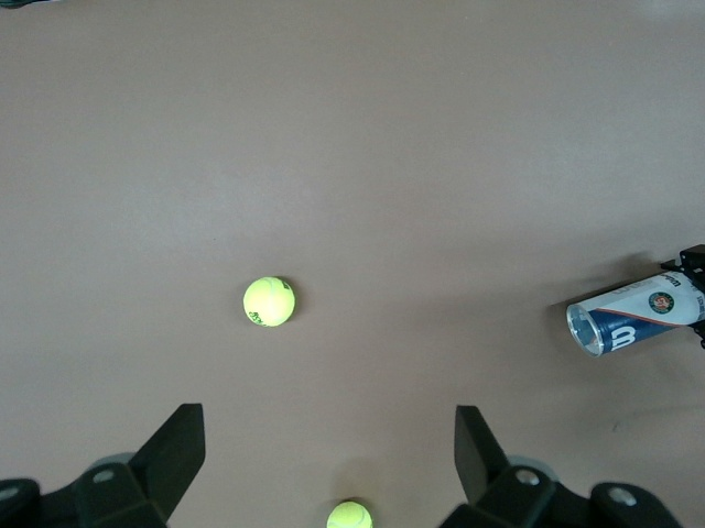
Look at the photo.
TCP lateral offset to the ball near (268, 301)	108 mm to the left
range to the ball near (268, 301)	574 mm
